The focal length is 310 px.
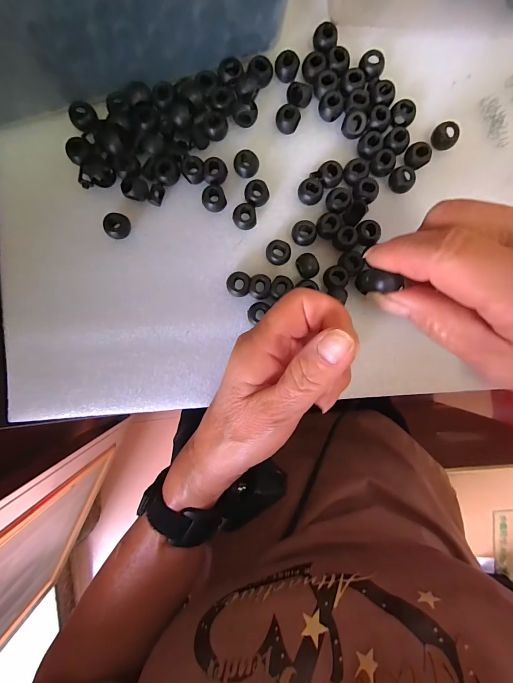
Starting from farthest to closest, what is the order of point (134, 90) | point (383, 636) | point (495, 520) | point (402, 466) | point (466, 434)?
point (466, 434)
point (495, 520)
point (402, 466)
point (134, 90)
point (383, 636)

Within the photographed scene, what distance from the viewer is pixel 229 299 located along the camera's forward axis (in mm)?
250

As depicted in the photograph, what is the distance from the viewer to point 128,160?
24.2cm

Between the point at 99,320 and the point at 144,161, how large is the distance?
132 millimetres

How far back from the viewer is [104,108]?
0.829 feet

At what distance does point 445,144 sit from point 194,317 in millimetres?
242

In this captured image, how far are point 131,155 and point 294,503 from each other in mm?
351

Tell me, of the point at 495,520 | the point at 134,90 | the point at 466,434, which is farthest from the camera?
the point at 466,434

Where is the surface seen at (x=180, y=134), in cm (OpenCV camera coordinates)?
(-5.9, -16.1, 24.3)

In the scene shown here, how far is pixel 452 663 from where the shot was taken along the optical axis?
17.2 centimetres

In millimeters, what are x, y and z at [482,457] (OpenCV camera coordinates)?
(544, 280, 754)

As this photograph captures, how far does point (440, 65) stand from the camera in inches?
10.07

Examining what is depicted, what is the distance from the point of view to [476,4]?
250 millimetres

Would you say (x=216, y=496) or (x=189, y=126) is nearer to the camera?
(x=216, y=496)

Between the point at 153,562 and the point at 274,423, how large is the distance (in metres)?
0.17

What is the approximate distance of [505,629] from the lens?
0.18m

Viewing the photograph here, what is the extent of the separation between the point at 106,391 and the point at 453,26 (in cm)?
40.8

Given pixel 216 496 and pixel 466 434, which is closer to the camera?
pixel 216 496

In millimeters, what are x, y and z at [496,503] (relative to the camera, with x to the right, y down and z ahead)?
(481, 326, 628)

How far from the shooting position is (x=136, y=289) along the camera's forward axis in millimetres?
258

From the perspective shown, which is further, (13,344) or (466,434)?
(466,434)

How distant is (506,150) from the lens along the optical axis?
25.3 cm

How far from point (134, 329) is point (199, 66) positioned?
0.21 metres
